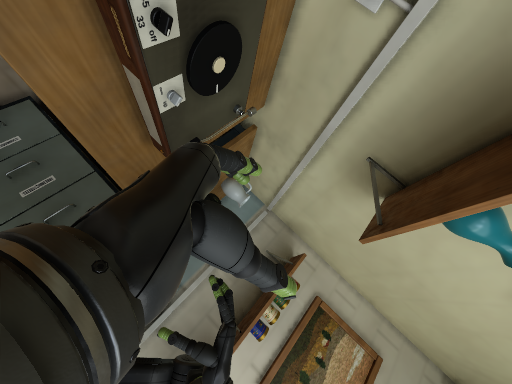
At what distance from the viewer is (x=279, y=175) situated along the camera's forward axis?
4.365 feet

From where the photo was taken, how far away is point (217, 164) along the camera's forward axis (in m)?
0.131

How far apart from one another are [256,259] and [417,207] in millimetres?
683

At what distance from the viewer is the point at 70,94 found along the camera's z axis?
0.369 metres

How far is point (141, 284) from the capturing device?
2.58 inches

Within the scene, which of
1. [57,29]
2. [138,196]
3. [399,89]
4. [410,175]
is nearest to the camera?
[138,196]

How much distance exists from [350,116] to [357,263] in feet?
3.305

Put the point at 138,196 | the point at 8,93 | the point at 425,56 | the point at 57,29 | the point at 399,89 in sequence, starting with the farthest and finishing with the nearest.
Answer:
the point at 8,93
the point at 399,89
the point at 425,56
the point at 57,29
the point at 138,196

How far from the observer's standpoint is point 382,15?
1.772 feet

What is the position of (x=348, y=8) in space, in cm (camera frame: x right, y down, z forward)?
(25.9, -51.3, 57.8)

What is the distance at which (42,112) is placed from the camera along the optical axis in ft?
3.197

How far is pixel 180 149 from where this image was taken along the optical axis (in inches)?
4.83

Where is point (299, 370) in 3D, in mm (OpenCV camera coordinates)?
(276, 1133, 1311)

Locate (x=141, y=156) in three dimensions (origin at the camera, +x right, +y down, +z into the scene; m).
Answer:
(-0.344, -0.107, 0.620)

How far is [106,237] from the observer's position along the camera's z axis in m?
0.067

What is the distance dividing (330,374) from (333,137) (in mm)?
1492

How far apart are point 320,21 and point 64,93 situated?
2.308 feet

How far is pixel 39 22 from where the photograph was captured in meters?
0.282

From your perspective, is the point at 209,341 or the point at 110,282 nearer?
the point at 110,282

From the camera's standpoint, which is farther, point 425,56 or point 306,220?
point 306,220

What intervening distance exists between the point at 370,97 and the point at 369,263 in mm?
1005

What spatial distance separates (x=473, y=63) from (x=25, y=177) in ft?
4.921

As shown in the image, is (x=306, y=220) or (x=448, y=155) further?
(x=306, y=220)
